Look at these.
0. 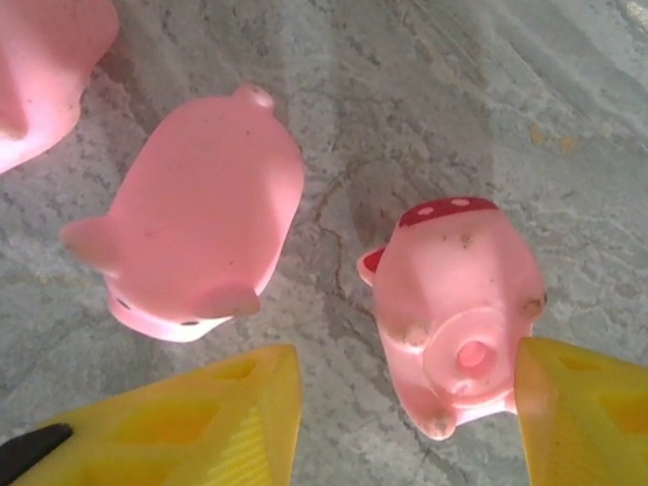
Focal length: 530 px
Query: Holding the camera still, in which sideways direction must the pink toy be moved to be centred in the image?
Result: right
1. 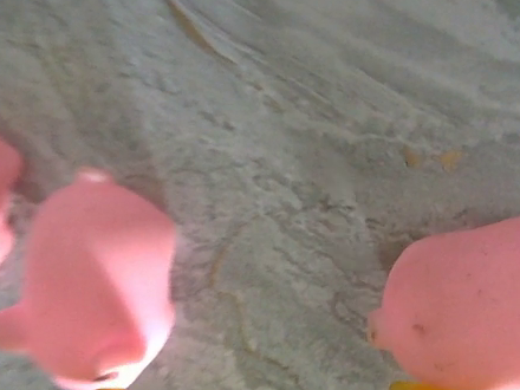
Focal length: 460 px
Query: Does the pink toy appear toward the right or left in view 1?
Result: right
